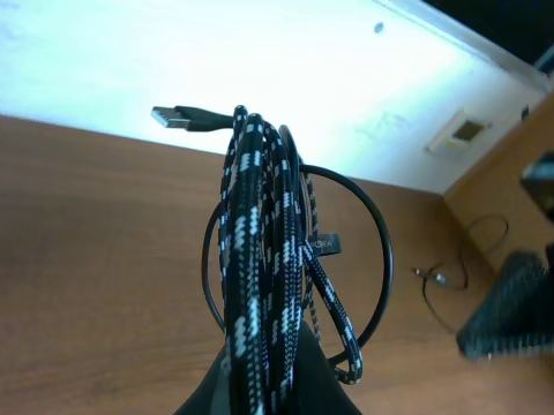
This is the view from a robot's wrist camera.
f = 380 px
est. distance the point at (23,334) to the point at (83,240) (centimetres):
14
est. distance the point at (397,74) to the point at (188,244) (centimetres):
51
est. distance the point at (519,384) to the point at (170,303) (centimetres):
70
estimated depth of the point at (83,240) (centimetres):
49
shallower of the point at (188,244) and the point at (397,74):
point at (188,244)
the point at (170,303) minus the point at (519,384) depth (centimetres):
-23
